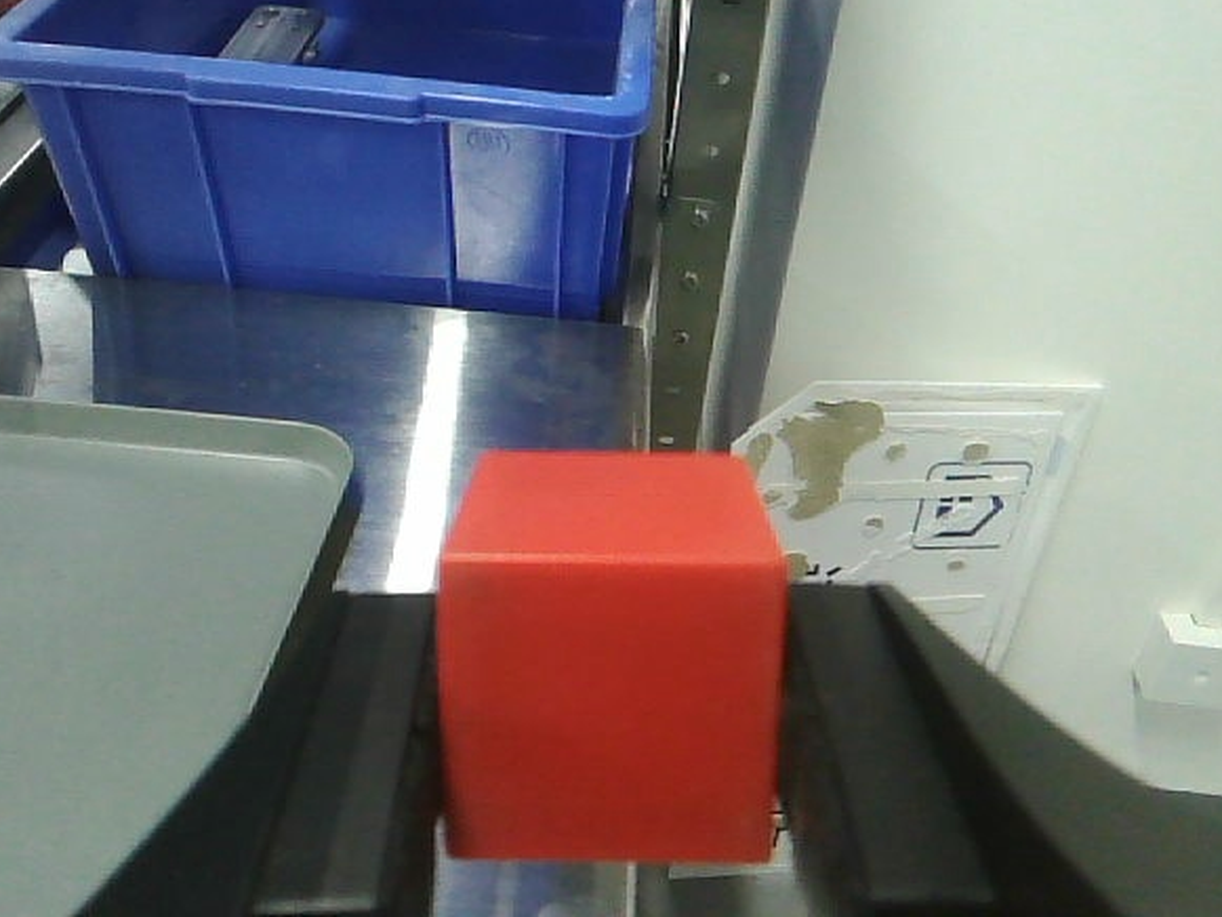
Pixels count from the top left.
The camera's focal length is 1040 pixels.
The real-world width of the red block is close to 3.2 cm.
